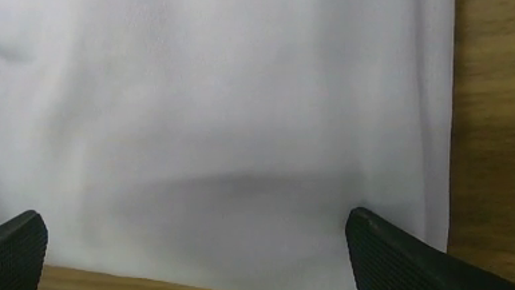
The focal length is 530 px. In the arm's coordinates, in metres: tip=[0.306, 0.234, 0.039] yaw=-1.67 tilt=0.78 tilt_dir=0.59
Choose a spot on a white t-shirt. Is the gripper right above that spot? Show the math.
White t-shirt: pixel (174, 36)
Spot straight below the gripper: (232, 197)
Error right in the image ≈ -0.019 m
Error up in the image ≈ 0.049 m
Image right, in the arm's axes = (cos(yaw), sin(yaw)) = (cos(-1.67), sin(-1.67)) = (-0.099, -0.995)
Image up, in the arm's axes = (-sin(yaw), cos(yaw)) = (0.995, -0.099)
Move = error right × image right + error up × image up = -0.019 × (-0.099, -0.995) + 0.049 × (0.995, -0.099) = (0.051, 0.014) m
Goal = tip + move = (0.306, 0.234) + (0.051, 0.014) = (0.357, 0.248) m
Distance to move = √(0.051² + 0.014²) = 0.053 m
Lined up (within 0.02 m)? 0.053 ≥ 0.02, so no
